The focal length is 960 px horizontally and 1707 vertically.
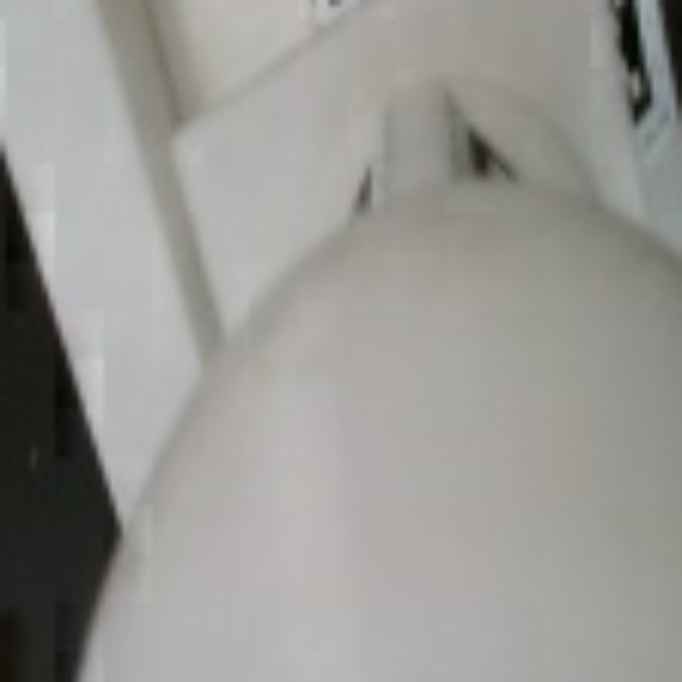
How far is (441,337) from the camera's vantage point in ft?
0.197

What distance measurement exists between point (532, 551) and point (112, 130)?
0.119m

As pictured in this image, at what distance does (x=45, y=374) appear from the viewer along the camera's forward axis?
0.204 m

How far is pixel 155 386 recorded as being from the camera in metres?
0.169

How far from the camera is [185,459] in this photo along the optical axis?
0.065 metres

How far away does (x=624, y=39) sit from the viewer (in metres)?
0.167

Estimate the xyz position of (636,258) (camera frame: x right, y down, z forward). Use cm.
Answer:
(2.0, -0.3, 6.4)

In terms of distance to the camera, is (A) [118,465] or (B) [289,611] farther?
(A) [118,465]

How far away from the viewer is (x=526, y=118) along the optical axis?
0.118 meters

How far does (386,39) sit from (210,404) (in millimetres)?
61

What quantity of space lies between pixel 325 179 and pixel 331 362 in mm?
63

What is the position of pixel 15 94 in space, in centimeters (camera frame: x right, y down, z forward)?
(-5.3, -2.3, 15.9)

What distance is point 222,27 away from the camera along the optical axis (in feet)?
0.566

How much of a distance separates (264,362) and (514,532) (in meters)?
0.019

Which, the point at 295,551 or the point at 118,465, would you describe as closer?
the point at 295,551

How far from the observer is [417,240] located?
0.065m

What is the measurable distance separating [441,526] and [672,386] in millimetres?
16

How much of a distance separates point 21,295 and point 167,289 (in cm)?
4.9

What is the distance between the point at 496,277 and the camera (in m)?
0.062

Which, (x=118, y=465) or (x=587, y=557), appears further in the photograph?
(x=118, y=465)

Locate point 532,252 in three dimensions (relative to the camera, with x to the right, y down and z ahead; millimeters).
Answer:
(13, -3, 63)
